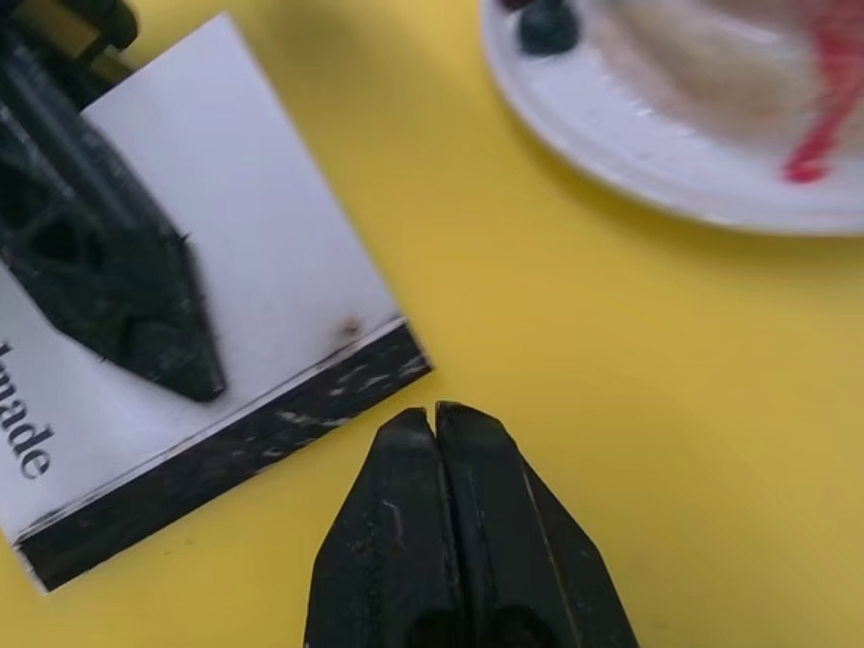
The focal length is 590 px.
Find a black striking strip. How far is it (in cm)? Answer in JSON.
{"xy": [70, 546], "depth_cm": 10.7}
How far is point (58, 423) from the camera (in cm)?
11.1
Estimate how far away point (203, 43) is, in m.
0.110
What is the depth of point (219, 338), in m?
0.108
